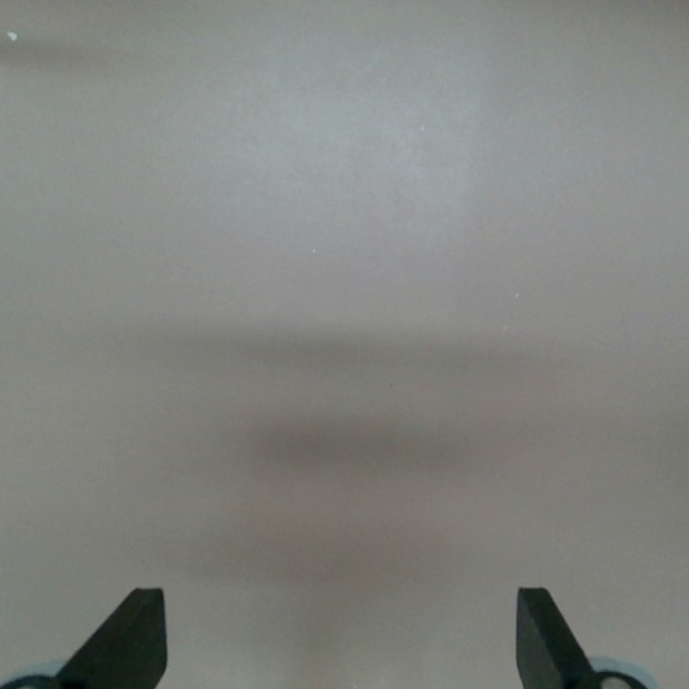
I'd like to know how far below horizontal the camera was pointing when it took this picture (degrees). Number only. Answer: 78
